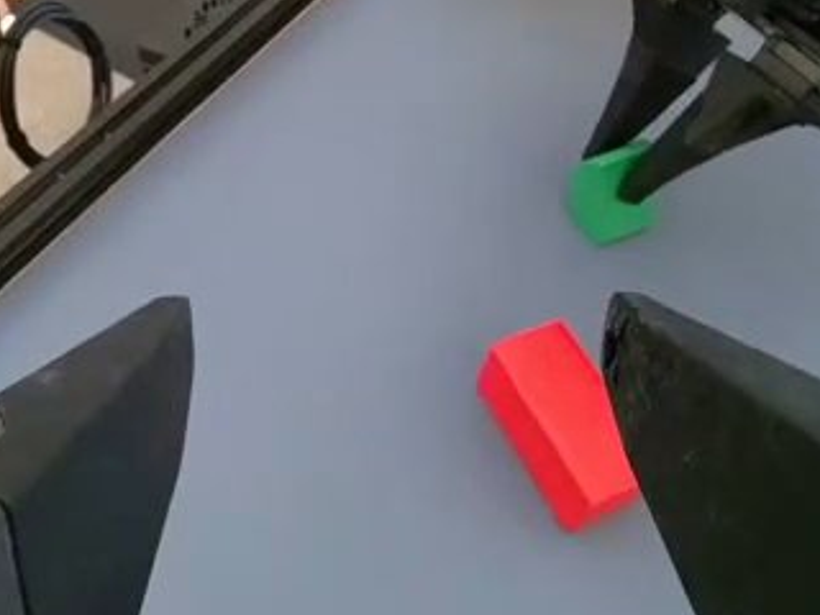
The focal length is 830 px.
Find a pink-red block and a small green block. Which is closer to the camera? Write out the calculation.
Pink-red block: pixel (544, 390), depth ≈ 27.4 cm
Small green block: pixel (611, 219), depth ≈ 34.2 cm
Compare the depths: 27.4 < 34.2
Closer: pink-red block
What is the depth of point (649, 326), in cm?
9.4
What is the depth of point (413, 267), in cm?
33.7
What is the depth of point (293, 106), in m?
0.392
